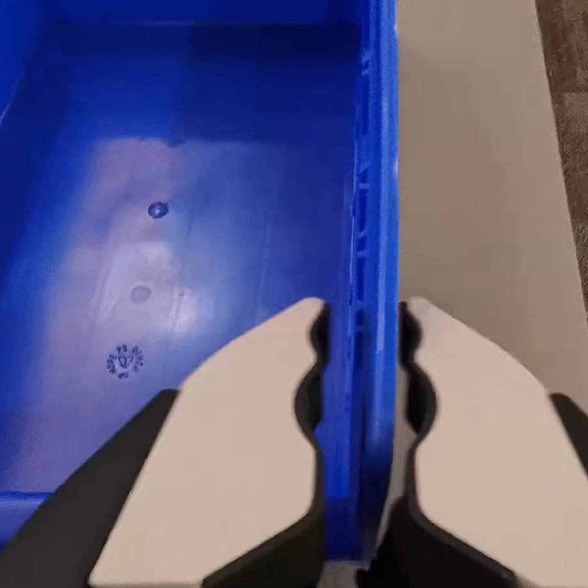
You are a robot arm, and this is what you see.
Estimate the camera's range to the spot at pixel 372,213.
12.6 centimetres
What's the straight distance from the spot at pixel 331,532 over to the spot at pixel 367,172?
9.8 centimetres
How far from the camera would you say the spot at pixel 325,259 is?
23.4 centimetres
